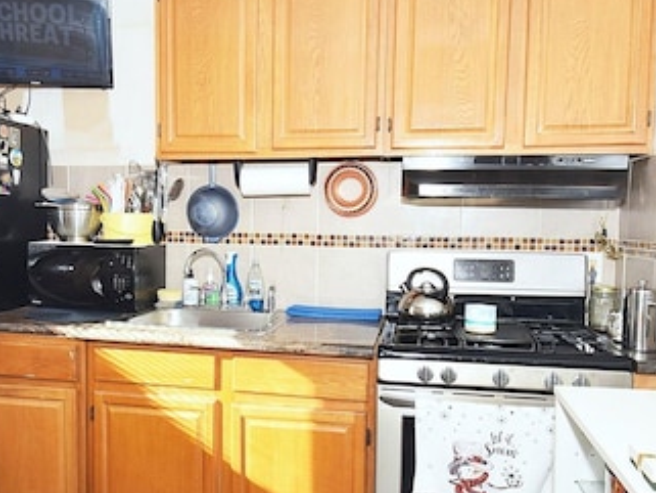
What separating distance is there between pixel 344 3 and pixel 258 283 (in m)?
1.17

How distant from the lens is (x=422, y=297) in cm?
244

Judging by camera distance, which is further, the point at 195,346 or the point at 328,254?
the point at 328,254

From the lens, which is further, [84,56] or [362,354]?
[84,56]

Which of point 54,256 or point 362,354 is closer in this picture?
point 362,354

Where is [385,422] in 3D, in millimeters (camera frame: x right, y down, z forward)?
(178, 561, 2042)

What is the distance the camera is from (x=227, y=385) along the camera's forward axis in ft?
7.19

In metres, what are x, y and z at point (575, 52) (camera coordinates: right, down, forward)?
(0.85, -0.67, 2.34)

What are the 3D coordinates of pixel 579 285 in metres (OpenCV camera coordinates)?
(0.97, 0.16, 2.58)

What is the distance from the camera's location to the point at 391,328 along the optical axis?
2.39 m

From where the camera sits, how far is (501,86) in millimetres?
2369

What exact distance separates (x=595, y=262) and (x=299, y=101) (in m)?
1.34

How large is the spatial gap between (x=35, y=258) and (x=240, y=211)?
2.87 feet

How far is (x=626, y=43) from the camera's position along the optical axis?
7.61ft

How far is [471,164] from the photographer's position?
7.76 ft

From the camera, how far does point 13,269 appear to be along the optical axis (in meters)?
2.58

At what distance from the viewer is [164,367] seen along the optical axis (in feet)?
7.31

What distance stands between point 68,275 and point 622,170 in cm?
212

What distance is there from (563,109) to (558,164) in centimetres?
19

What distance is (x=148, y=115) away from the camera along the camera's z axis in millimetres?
2877

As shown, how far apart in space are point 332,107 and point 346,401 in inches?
43.0
